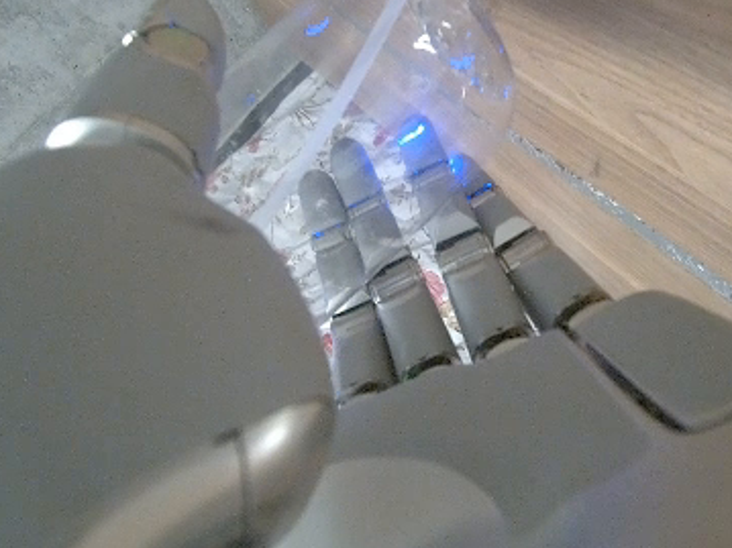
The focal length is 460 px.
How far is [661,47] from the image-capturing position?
0.588 feet

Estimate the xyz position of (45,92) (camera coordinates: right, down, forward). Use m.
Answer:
(-0.514, -0.274, 0.807)

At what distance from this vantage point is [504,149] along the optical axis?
1.290ft

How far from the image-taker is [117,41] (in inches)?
32.13

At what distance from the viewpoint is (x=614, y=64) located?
0.685 ft

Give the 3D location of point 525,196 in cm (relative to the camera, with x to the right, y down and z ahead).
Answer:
(16.0, -7.1, 43.7)

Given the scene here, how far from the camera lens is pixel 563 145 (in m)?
0.30

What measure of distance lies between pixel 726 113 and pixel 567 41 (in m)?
0.09

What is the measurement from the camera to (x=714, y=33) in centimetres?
15.6

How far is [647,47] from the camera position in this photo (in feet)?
0.61

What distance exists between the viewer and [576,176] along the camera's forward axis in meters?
0.32

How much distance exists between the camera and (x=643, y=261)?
32.9 cm

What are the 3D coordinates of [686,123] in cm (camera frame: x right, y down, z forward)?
(15.2, -6.6, 19.8)
